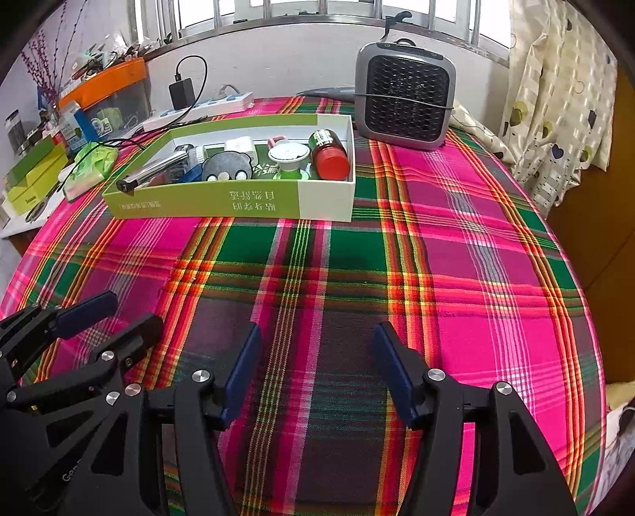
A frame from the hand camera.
Input: Compute the depth of the spot at pixel [435, 420] in camera coordinates. [cm] Leave out the unit.
Output: 5.4
Input: Is the spot at pixel [337, 423] in front of the red-capped bottle at [331, 157], as seen from the camera?
Output: yes
Input: What is the distance between the spot at pixel [429, 382] and the red-capped bottle at [331, 157], measured point to point, in cm? Leave out the unit.
Output: 17.1
Input: Say the depth of the spot at pixel [429, 382]. [cm] Leave out the unit.
Output: 7.0
Input: Estimate depth: the spot at pixel [194, 345]. [cm] Leave out the unit.
Output: 11.9
Input: how far apart the spot at pixel [435, 420] and the spot at pixel [337, 423]
[cm] Leave out the unit.
Output: 5.6
